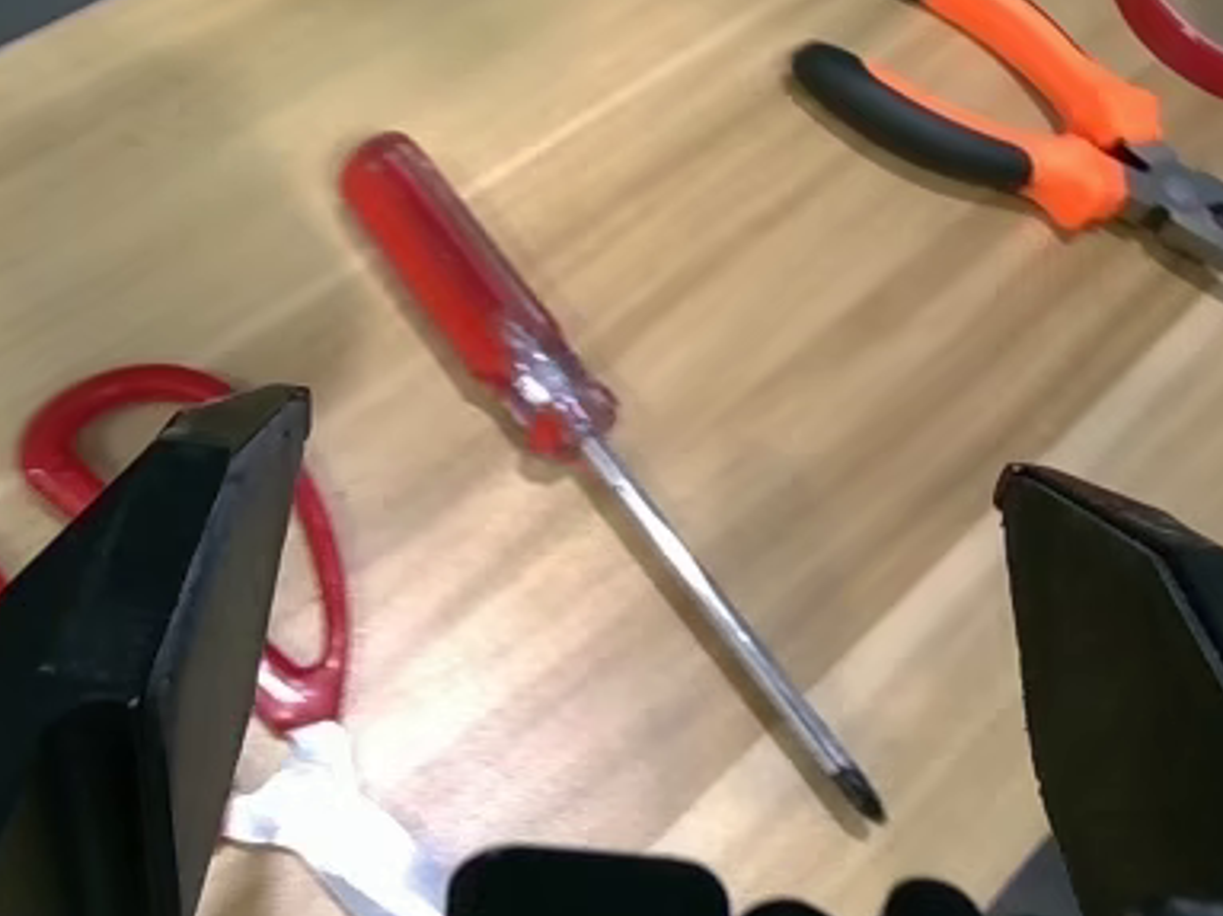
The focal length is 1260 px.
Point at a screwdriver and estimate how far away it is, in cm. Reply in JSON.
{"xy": [512, 346], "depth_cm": 27.4}
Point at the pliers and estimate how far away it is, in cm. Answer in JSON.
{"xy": [1093, 170], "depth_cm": 31.6}
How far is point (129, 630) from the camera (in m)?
0.084
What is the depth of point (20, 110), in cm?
30.9
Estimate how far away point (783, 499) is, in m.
0.280
